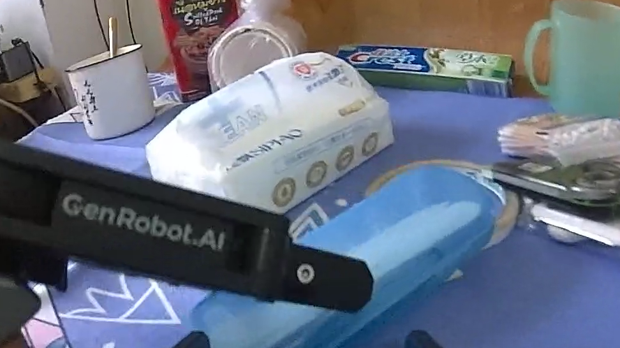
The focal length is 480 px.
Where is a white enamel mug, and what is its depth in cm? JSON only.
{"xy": [115, 97], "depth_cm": 45.8}
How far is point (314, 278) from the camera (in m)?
0.128
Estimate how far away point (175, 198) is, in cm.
8.8
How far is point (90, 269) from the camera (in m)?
0.264
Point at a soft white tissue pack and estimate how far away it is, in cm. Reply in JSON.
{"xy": [274, 138], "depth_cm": 27.6}
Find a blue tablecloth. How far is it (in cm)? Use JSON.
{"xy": [606, 342], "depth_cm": 16.3}
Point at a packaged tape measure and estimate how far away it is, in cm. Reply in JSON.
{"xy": [593, 189], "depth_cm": 21.1}
